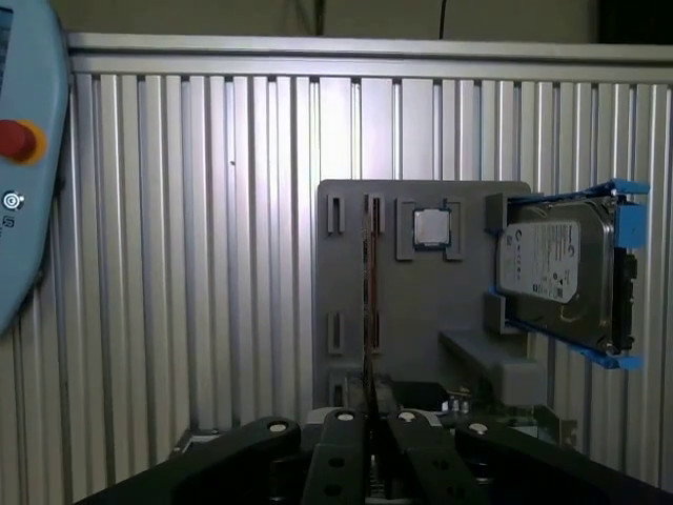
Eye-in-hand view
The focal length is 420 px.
A point one quarter of the way from the silver hard drive toward the processor chip seen at (430, 227) lies on which side of the silver hard drive, right or left? -> left
Numbering the items starting from the image's left edge, which gets number 1, the silver hard drive or the grey fixture? -> the grey fixture
If the robot collected items in top-down order as shown in the photo, which of the processor chip seen at (430, 227) or the grey fixture would be collected earlier? -> the processor chip
